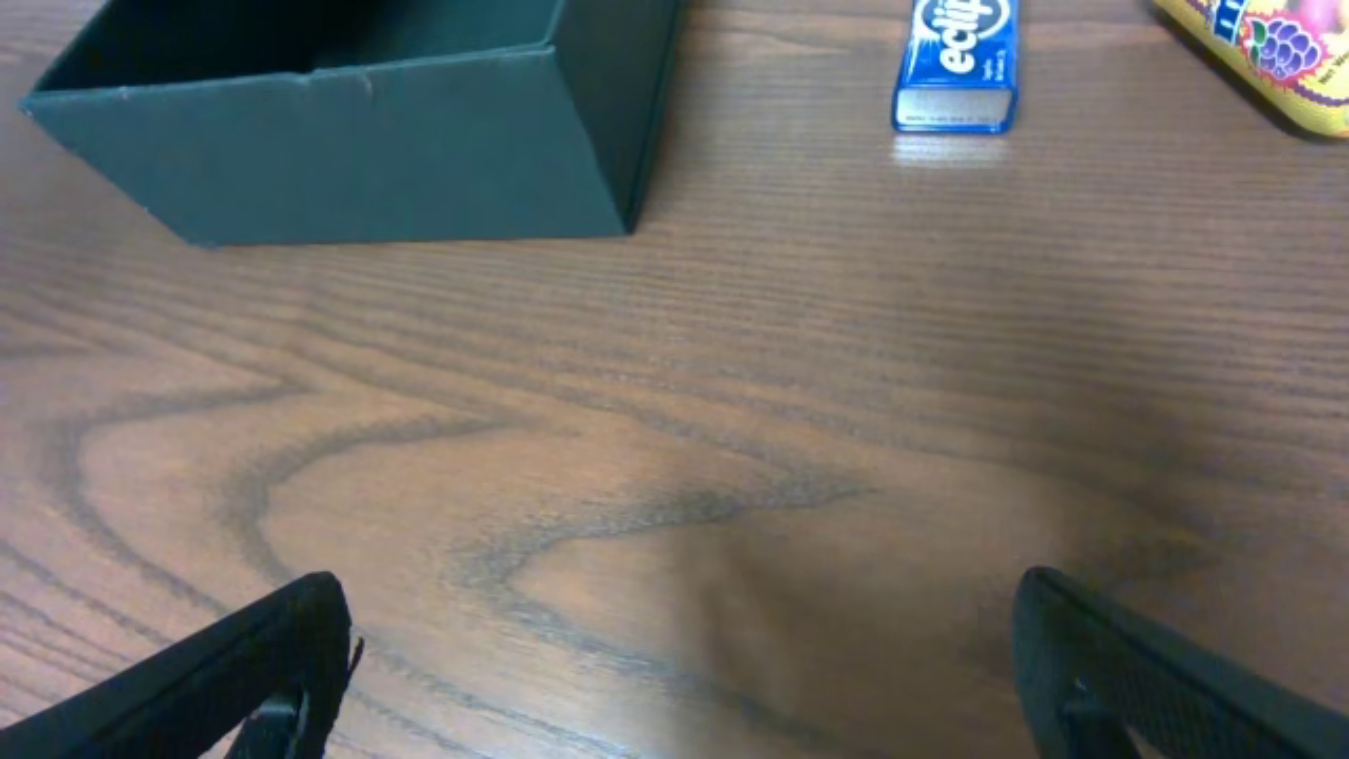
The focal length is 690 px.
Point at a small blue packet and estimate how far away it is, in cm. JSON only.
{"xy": [958, 72], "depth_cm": 22.4}
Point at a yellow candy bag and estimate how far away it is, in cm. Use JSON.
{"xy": [1276, 39], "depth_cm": 20.1}
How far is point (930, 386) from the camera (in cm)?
19.5
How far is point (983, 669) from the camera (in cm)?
15.9
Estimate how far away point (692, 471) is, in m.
0.199
